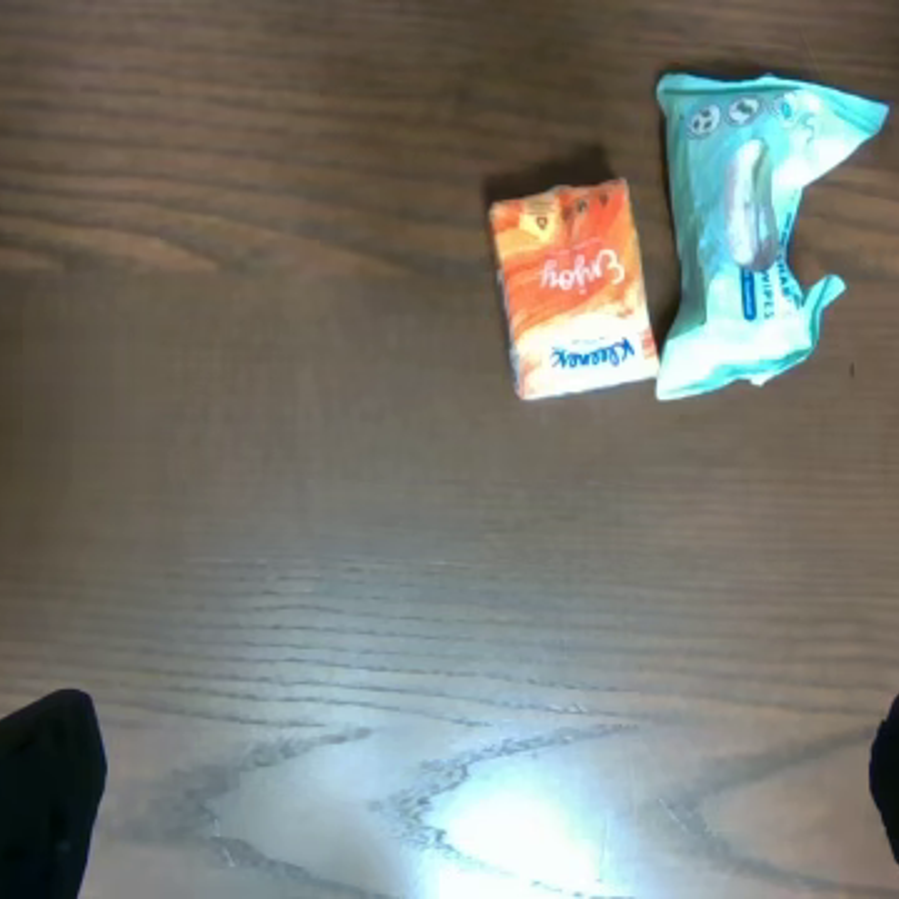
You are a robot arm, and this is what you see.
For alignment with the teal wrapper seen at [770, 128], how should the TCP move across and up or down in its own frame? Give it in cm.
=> Right 10.0 centimetres, up 4.9 centimetres
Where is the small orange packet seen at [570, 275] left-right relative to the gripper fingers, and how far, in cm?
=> Right 3.0 centimetres
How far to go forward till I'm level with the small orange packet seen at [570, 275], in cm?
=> Approx. 21.9 centimetres
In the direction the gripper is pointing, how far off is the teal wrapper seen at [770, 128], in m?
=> Approx. 0.234 metres
